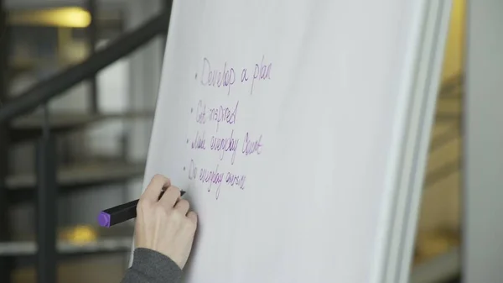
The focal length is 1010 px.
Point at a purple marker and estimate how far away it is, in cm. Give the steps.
Location: (121, 212)
Edges: (98, 222), (184, 191)
Size in the image = sqrt((184 - 98)**2 + (222 - 191)**2) = 91 px
Physical size ~ 12.5 cm
Distance from the camera = focal length * physical size / size in the image = 1010 * 12.5 / 91 = 138.7 cm
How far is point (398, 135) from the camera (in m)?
1.088
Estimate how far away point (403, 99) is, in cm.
108.4
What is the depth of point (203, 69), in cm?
143.2
